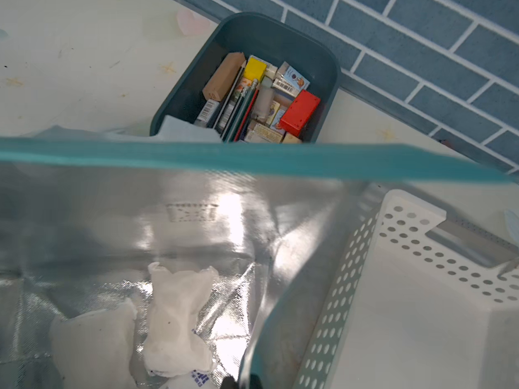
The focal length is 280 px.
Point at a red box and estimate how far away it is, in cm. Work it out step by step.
Pixel: (302, 107)
Edge pixels: (286, 131), (311, 93)
Span in pixels = √((311 - 286)² + (131 - 93)²) = 45 px
True span ≈ 6.4 cm
Depth = focal length · true span / span in pixels = 280 · 6.4 / 45 = 39.8 cm
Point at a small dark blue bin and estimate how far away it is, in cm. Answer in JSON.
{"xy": [250, 33], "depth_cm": 38.7}
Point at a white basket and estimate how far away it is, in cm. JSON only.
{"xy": [438, 376], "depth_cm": 31.5}
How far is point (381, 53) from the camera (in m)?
0.40
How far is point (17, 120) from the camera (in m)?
0.36
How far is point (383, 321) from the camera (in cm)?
32.7
